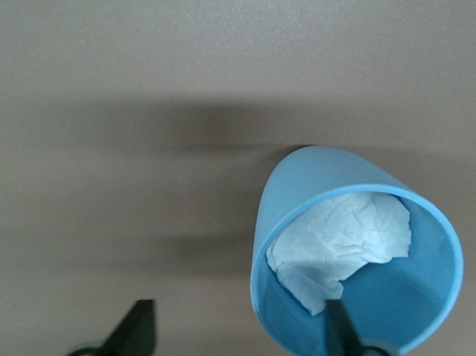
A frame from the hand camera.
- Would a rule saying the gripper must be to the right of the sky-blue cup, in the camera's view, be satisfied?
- no
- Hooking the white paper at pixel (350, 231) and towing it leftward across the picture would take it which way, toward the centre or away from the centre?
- toward the centre
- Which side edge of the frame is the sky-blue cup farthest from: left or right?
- left
